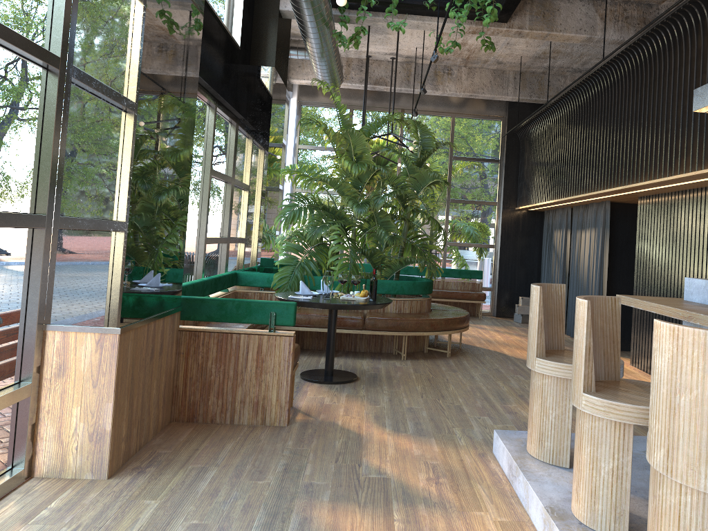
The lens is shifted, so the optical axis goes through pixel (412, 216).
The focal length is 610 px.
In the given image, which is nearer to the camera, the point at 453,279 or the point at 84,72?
the point at 84,72

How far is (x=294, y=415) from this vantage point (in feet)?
14.7

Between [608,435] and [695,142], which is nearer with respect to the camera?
[608,435]

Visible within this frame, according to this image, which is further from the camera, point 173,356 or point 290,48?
point 290,48

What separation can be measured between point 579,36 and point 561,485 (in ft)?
19.4

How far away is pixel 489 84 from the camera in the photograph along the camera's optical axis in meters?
10.9

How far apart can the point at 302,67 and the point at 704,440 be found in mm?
9822

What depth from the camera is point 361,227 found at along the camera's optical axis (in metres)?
7.85

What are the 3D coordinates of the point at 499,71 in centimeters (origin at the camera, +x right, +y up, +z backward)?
(154, 257, -1090)

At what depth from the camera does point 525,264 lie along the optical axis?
11.5 metres

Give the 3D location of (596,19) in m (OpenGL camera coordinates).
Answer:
(2.26, 2.43, -7.57)

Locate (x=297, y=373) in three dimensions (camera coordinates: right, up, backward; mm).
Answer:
(-1092, -1492, -5848)

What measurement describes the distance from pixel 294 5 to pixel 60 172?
3.38 metres

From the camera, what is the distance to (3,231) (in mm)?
2869

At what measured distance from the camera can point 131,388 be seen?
3414mm

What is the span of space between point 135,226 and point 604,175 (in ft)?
18.0

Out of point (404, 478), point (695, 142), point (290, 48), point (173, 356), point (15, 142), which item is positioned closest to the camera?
point (15, 142)

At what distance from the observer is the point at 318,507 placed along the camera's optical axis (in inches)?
118

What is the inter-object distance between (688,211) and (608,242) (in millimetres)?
1968

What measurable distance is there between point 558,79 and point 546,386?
8466mm

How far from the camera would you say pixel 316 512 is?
2.94 meters

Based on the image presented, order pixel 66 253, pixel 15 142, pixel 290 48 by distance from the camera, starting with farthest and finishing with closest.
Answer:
pixel 290 48 > pixel 66 253 > pixel 15 142

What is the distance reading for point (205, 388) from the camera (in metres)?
4.19
